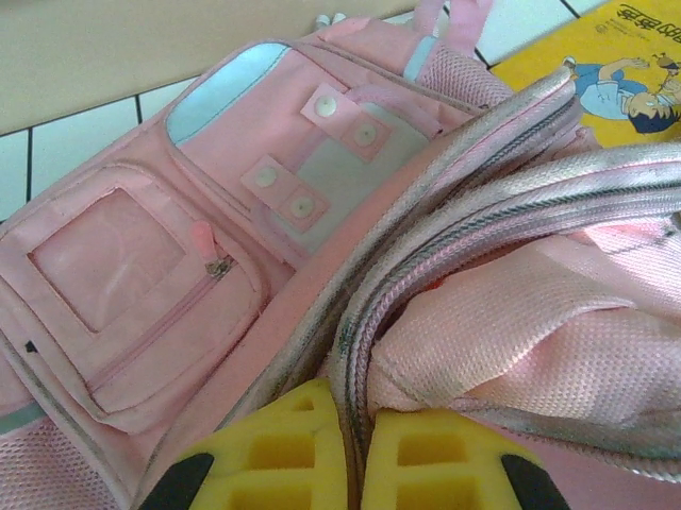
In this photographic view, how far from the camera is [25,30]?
1.033 feet

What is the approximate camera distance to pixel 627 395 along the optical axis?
6.6 cm

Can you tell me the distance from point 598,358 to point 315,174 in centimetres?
19.8

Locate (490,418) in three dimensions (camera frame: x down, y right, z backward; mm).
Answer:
(30, 28, -77)

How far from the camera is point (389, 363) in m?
0.076

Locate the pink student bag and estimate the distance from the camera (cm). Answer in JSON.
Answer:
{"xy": [160, 266], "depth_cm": 24.3}

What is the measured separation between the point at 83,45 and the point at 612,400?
16.32 inches

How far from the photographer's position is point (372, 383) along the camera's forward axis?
7.8 centimetres

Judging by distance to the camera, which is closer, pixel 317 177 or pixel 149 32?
pixel 317 177

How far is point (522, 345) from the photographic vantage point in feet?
0.225

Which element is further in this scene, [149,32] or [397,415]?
[149,32]

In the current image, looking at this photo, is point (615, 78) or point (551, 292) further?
point (615, 78)

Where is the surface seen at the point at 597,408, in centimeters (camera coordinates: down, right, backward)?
(2.5, 4.2, -6.8)

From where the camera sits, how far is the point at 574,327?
6.9 cm

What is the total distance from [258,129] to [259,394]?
20.7cm

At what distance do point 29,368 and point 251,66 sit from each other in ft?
0.749

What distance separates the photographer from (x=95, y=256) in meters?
0.250

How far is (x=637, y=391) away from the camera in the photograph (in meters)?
0.066
